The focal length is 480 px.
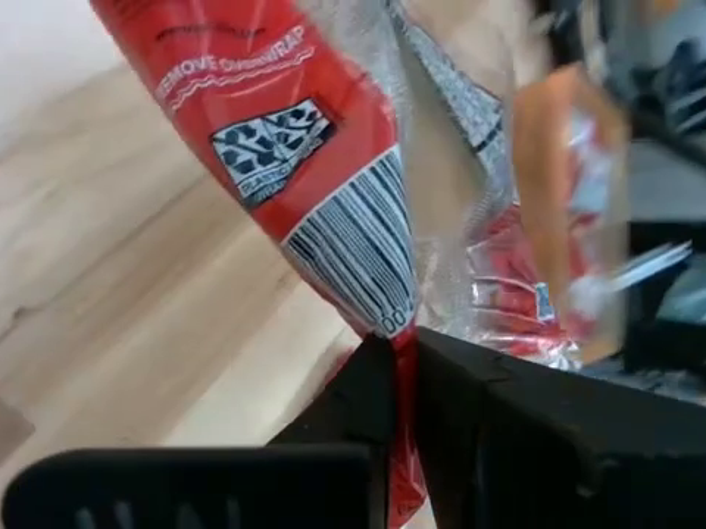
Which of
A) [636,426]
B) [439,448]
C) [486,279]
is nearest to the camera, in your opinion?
[636,426]

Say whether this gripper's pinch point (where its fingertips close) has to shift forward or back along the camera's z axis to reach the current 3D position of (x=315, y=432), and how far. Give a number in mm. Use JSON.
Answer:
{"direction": "back", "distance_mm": 49}

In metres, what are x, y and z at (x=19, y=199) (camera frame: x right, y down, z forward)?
(-0.114, -0.022, 0.161)

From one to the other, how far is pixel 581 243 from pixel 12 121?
1.323 feet

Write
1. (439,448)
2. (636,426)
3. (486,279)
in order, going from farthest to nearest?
(486,279), (439,448), (636,426)

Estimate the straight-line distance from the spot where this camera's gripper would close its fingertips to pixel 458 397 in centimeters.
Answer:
3.8

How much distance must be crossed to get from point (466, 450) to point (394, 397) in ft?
0.05

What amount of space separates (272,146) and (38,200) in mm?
119

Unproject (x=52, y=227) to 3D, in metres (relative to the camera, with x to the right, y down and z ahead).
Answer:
(-0.107, -0.013, 0.168)

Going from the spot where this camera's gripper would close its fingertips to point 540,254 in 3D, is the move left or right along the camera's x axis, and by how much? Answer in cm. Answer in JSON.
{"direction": "right", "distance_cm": 14.8}

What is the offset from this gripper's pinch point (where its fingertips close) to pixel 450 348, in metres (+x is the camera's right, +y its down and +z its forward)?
(0.007, -0.005, -0.025)

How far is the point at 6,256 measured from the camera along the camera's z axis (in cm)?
15.8

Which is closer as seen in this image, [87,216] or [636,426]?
[636,426]

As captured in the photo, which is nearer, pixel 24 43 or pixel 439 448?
pixel 439 448

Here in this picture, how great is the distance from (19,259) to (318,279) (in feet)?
0.41

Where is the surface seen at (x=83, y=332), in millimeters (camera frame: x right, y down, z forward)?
(-101, 26, 176)

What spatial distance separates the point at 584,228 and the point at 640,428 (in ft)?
1.36

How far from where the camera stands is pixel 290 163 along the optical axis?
9.3cm

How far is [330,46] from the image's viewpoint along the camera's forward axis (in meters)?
0.10

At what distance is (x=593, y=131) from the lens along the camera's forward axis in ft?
1.41

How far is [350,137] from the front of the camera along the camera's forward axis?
95 millimetres

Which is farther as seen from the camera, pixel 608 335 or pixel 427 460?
pixel 608 335

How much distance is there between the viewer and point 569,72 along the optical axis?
1.285ft

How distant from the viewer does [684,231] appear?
2.003ft

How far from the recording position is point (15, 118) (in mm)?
160

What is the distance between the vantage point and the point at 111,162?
0.18 metres

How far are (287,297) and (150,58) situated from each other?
0.17m
